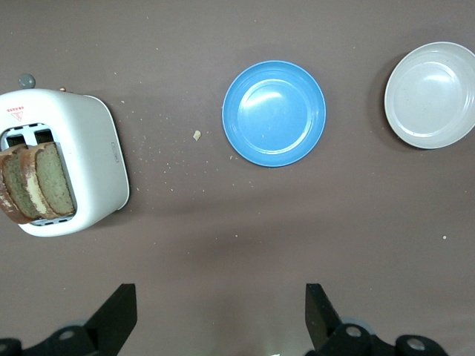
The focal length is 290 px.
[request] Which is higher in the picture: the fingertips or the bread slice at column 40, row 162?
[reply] the bread slice at column 40, row 162
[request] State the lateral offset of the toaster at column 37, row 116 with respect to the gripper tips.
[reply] 28.1 centimetres left
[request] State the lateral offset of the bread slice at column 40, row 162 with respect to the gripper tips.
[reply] 25.7 centimetres left
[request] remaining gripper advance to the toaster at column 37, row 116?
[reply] 25.7 centimetres
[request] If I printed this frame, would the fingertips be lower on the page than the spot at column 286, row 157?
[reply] yes
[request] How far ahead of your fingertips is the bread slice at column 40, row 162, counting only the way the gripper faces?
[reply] 22.3 centimetres
